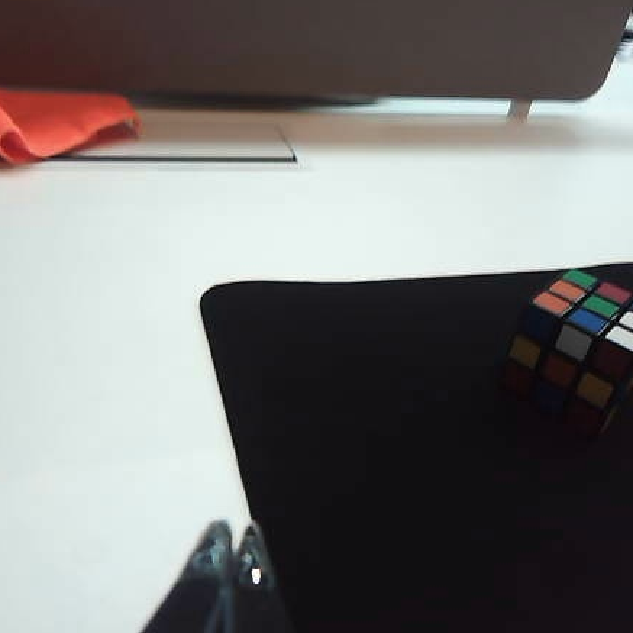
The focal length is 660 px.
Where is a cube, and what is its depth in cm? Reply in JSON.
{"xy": [583, 342], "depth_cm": 32.8}
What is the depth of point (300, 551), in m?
0.27
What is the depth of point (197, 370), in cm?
36.2
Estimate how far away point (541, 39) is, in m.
0.75
